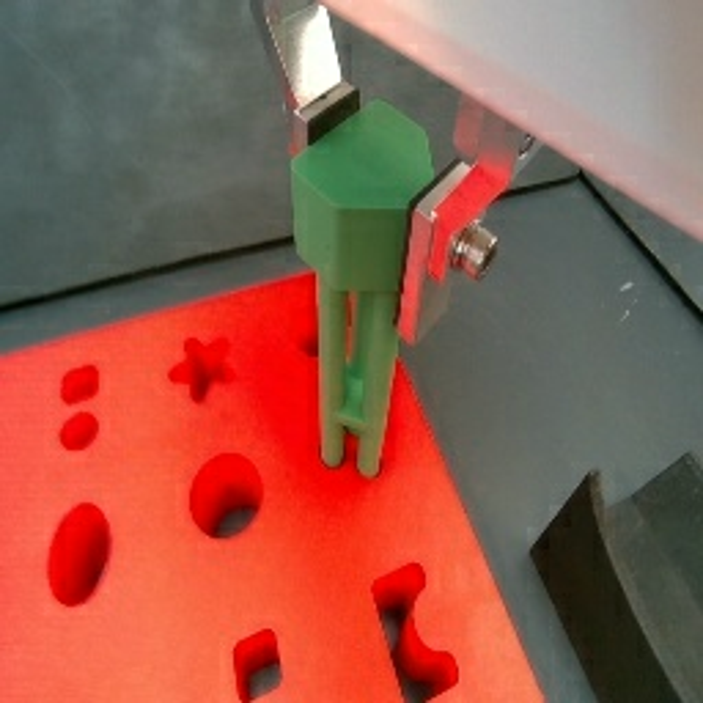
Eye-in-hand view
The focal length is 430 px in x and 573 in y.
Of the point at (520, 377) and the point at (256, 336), the point at (256, 336) is higher.
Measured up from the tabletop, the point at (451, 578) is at 50 millimetres.
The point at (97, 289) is 0 millimetres above the tabletop.
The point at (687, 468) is 33 millimetres above the tabletop.
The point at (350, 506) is 50 millimetres above the tabletop.
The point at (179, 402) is 50 millimetres above the tabletop.
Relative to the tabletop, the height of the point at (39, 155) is 65 millimetres.
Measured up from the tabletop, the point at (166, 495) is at 50 millimetres.
